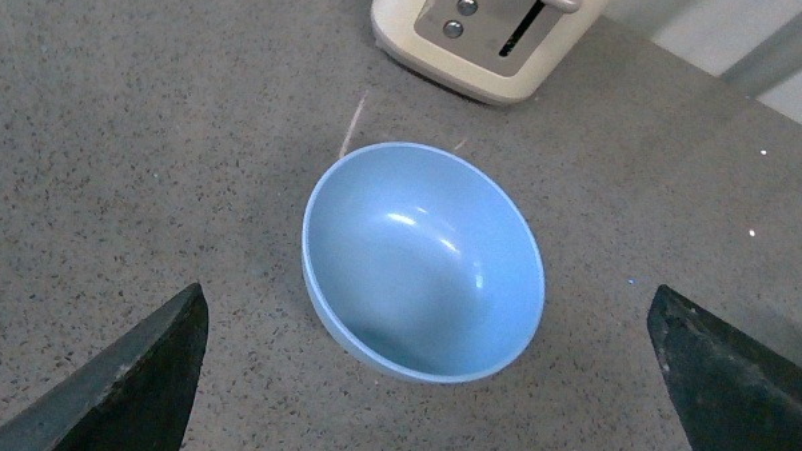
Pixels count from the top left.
[INFO] jaw tip to the blue bowl at (423, 271) distance: 23.5 centimetres.
